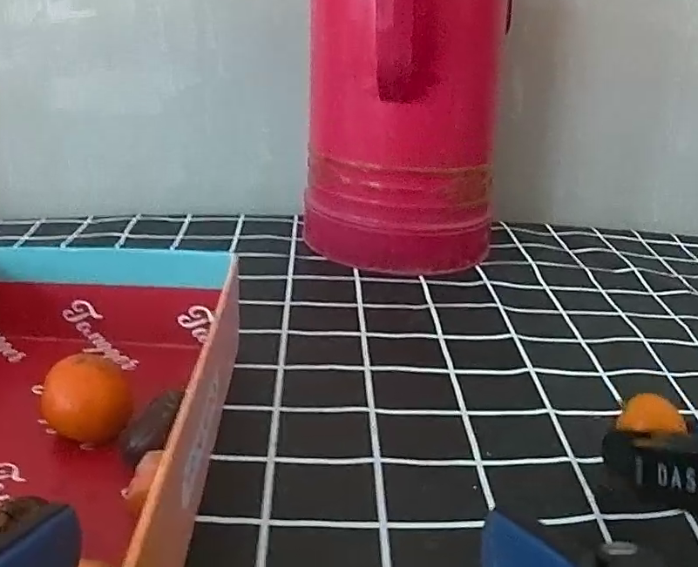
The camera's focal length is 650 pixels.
Check which of point (184, 550) and point (508, 355) is farther from the camera. Answer in JSON.

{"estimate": "point (508, 355)"}

Point (161, 561) or the tall pink thermos @ (404, 43), farther from camera? Answer in JSON.

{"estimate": "tall pink thermos @ (404, 43)"}

Which is the more faraway one, point (660, 63) or point (261, 376)? Answer in JSON.

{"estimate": "point (660, 63)"}

Give the depth of point (234, 53) relative to the camera. I need it in millimetres. Answer in JSON.

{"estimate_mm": 524}

How far is point (407, 84) from me, looking through this camera (millimetres)? Answer in JSON.

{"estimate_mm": 394}

